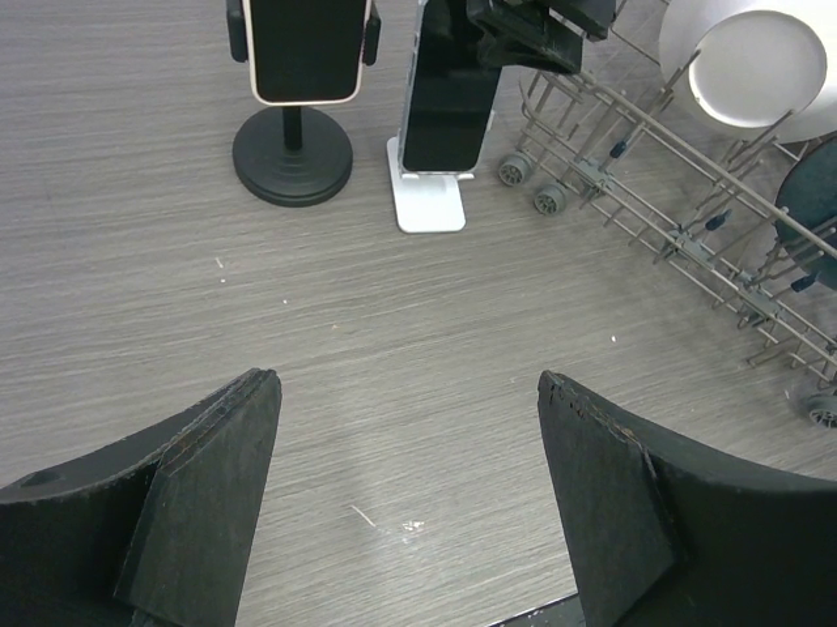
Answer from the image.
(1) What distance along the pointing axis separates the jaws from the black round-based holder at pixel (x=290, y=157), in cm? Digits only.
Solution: 33.6
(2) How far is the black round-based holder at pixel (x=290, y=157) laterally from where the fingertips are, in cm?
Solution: 11.3 to the left
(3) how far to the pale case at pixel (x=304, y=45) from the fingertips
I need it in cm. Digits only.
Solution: 26.7
